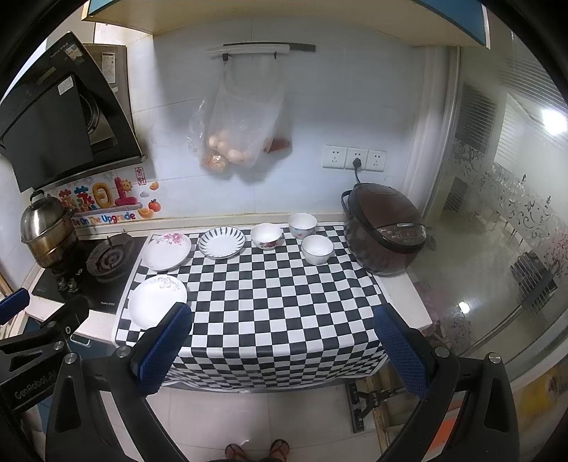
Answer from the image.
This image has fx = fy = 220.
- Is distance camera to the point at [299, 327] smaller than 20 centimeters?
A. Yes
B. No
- B
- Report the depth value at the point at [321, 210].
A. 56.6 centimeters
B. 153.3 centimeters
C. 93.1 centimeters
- C
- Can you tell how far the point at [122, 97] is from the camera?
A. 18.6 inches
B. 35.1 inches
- A
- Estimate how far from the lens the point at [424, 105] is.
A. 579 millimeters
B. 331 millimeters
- A
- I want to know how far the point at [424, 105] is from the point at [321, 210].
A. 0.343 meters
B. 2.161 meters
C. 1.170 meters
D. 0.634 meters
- D
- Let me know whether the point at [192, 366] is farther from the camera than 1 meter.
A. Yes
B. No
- B
